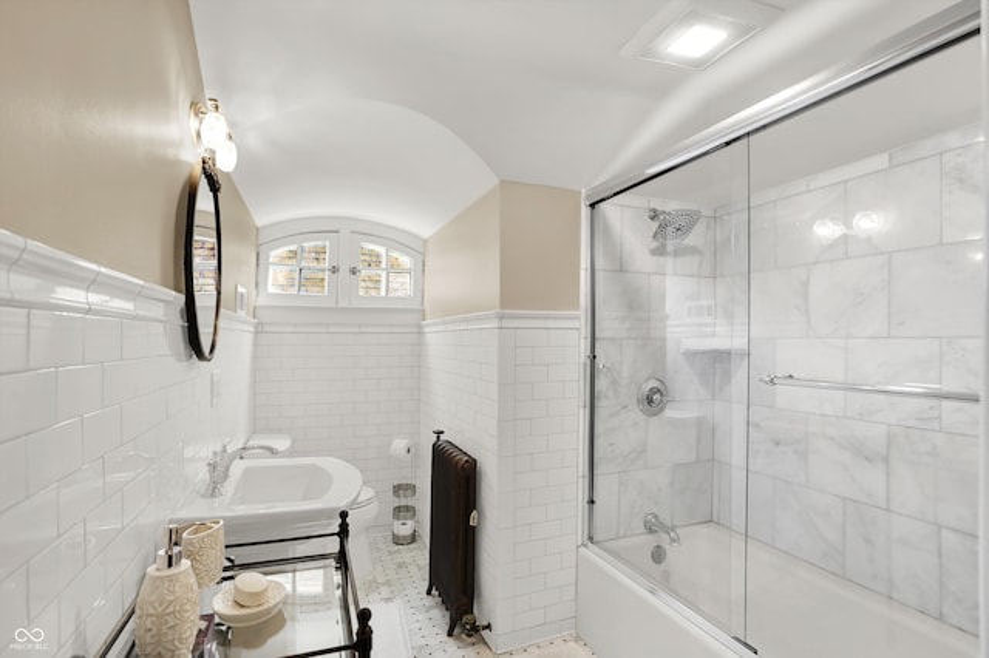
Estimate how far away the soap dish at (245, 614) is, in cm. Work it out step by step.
Endpoints: (213, 607), (285, 598)
Real size ≈ 15.5 cm
Size in the image = √((285 - 213)² + (607 - 598)²) = 73 px
Focal length ≈ 520 px
Distance from the camera = focal length · real size / size in the image = 520 · 15.5 / 73 = 110.4 cm
